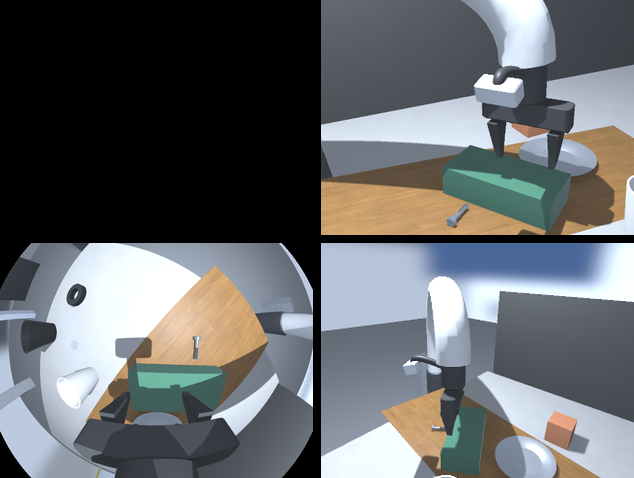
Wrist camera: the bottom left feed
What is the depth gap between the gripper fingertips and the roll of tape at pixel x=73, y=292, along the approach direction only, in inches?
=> 3.7 in
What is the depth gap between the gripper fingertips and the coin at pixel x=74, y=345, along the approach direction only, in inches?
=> 4.0 in
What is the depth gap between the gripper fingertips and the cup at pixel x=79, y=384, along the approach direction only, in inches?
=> 0.9 in
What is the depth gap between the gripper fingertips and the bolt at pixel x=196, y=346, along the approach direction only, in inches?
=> 3.2 in
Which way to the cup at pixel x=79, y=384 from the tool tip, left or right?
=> left
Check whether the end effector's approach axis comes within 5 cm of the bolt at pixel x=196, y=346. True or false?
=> false
